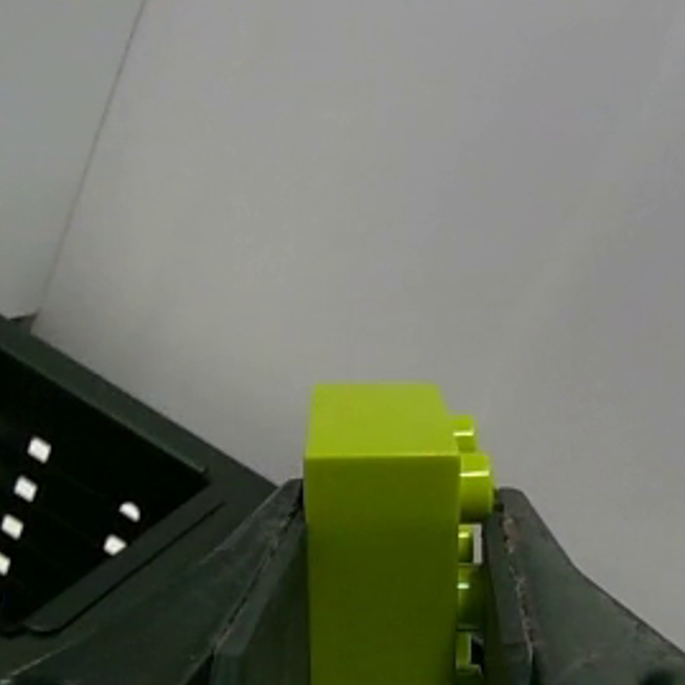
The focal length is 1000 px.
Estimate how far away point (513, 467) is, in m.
0.48
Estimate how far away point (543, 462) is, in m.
0.48
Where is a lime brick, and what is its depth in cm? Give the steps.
Pixel: (378, 665)
Edges: (312, 633), (458, 629)
Apparent size = sqrt((458 - 312)^2 + (633 - 629)^2) = 146 px
True size ≈ 1.9 cm
Distance from the camera = focal length * true size / apparent size = 1000 * 1.9 / 146 = 13.0 cm
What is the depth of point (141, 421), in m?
0.25
